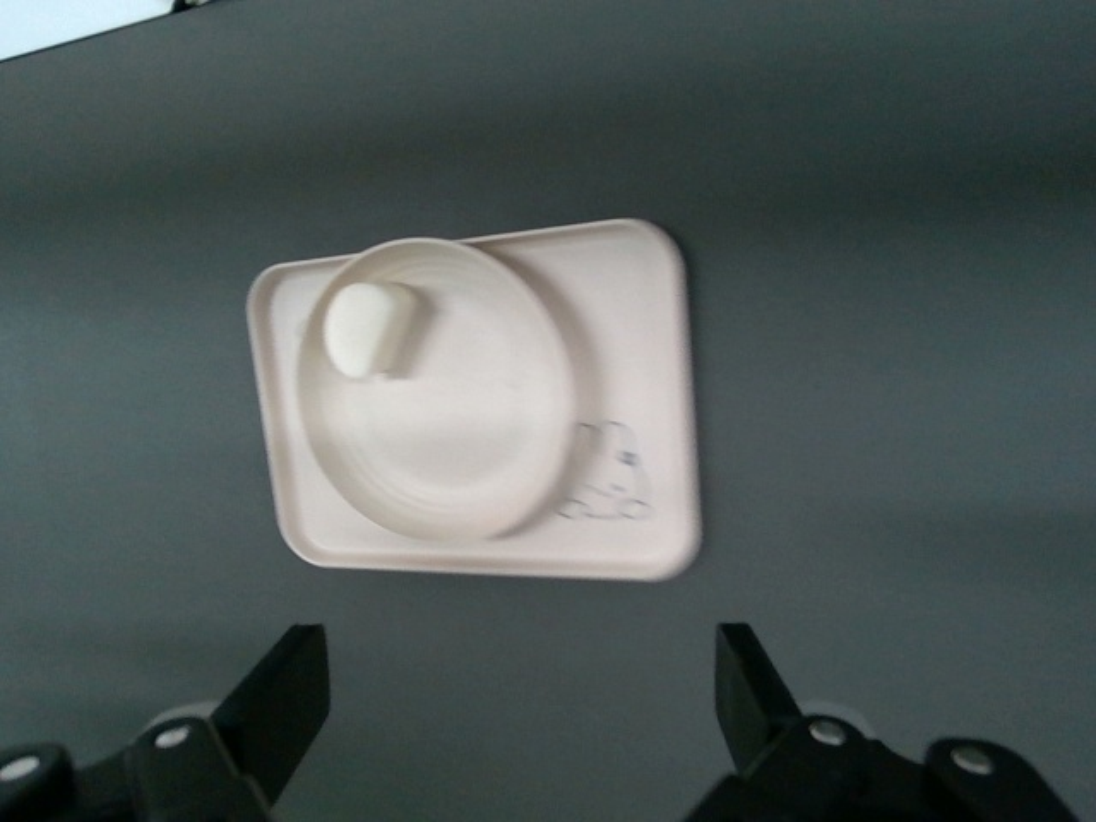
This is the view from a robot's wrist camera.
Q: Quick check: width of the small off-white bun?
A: About 54 millimeters
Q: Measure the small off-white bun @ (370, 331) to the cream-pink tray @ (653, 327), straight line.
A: About 176 millimeters
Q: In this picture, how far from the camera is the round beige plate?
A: About 444 millimeters
